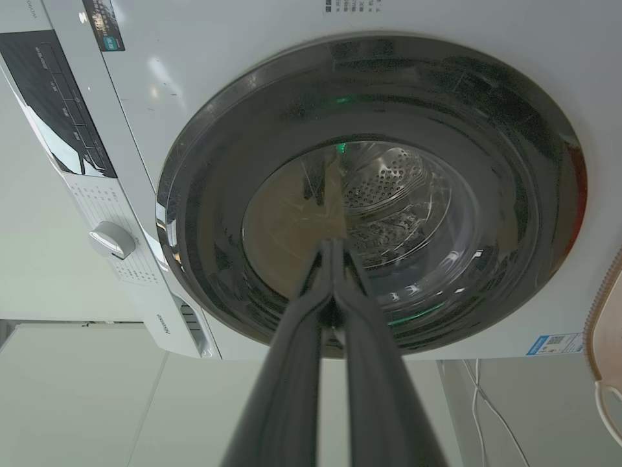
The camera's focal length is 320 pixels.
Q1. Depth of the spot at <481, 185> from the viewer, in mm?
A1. 343 mm

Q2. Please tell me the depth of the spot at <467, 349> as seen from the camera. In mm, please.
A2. 571 mm

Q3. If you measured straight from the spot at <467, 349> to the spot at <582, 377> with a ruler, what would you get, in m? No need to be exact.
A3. 0.31 m

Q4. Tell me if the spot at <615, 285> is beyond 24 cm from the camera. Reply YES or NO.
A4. YES

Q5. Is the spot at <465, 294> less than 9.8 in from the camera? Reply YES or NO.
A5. NO

